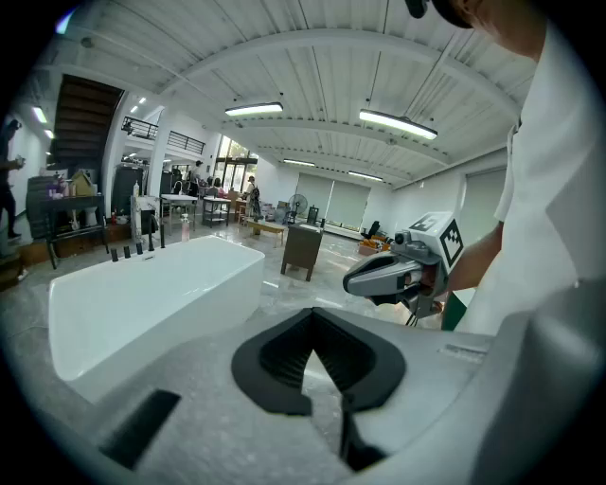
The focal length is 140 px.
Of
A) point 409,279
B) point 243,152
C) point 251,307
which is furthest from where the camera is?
point 243,152

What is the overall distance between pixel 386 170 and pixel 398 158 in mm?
885

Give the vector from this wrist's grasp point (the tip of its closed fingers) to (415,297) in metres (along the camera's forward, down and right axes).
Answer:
(0.068, 0.033, 0.154)

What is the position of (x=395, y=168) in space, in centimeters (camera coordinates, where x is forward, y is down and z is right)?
(383.5, -229.8, 276.1)

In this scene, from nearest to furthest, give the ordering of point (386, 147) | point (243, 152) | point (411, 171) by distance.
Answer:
point (386, 147) → point (411, 171) → point (243, 152)

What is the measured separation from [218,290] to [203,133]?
811.5cm

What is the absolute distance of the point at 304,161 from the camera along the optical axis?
474.0 cm

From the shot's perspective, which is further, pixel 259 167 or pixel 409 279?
pixel 259 167

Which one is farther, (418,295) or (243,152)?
(243,152)

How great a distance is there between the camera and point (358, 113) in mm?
1937

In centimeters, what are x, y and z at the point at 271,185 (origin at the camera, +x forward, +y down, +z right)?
(538.3, -221.0, -145.2)

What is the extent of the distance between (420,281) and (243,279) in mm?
1094

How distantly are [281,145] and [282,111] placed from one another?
2048 mm

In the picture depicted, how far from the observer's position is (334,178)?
507.8 centimetres

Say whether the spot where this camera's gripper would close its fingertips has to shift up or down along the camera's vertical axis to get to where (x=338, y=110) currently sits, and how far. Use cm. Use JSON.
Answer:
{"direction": "up", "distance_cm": 238.4}

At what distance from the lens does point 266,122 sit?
8.929ft

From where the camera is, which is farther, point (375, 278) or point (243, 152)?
point (243, 152)

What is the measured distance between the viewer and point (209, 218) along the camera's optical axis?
358.2cm

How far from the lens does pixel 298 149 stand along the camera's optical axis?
4.367 meters

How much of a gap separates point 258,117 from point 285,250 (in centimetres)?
322.9

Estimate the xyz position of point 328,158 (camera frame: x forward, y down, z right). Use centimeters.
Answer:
(438.3, -274.8, 67.5)

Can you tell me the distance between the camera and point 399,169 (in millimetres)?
3780

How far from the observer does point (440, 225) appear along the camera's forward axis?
0.512 feet

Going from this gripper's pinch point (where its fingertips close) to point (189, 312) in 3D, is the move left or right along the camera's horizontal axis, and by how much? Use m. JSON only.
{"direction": "left", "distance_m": 0.594}

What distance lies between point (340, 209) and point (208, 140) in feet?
21.756

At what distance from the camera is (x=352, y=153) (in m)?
3.814

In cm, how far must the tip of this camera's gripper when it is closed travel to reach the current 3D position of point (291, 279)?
209.8
